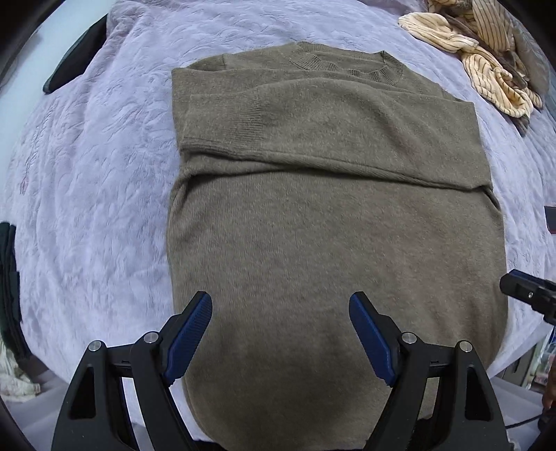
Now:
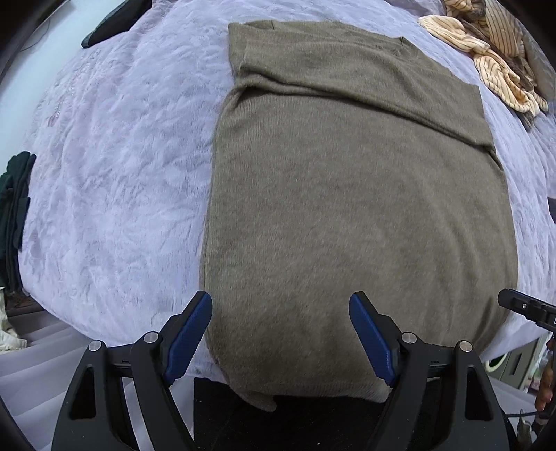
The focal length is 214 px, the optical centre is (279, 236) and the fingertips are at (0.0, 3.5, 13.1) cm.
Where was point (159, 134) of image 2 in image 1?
[115, 237]
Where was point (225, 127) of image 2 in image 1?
[174, 238]
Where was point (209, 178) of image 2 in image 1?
[171, 295]
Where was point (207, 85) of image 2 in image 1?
[153, 167]
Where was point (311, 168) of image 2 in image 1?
[272, 279]
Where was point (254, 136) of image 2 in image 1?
[207, 245]
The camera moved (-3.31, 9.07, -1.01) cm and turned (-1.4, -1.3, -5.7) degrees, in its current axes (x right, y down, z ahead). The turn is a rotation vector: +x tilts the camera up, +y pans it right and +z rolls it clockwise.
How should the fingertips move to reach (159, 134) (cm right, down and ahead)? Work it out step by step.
In image 1: (115, 237)
Lens distortion: too large to triangulate
Estimated depth ≈ 18.7 cm
Right of the camera ≈ -13.0 cm
Down from the camera ≈ -11.1 cm
Offset = (right, down, depth) − fingertips = (-13.0, -11.1, 18.7) − (0.0, 3.5, 13.1) = (-13.0, -14.6, 5.6) cm
If I closed now, would that point be between the fingertips? no
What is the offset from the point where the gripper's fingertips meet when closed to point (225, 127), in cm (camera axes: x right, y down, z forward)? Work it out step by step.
In image 1: (174, 238)
Lens distortion: too large to triangulate
Estimated depth ≈ 18.3 cm
Right of the camera ≈ -5.2 cm
Down from the camera ≈ -10.5 cm
Offset = (right, down, depth) − fingertips = (-5.2, -10.5, 18.3) − (0.0, 3.5, 13.1) = (-5.2, -14.0, 5.2) cm
If I closed now, would that point be between the fingertips? no
